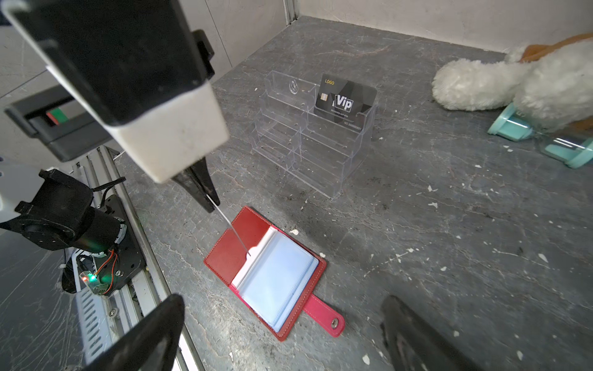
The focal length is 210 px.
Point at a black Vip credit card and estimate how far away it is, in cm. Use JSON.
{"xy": [344, 98], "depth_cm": 29.8}
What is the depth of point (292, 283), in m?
0.272
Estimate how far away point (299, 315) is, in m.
0.260
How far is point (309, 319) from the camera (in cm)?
25.5
